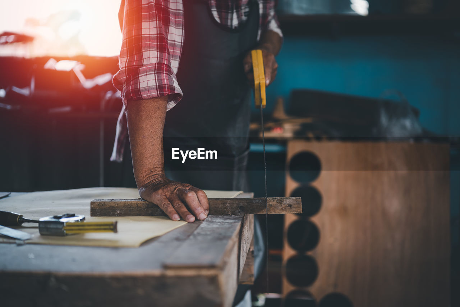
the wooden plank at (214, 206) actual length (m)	0.43
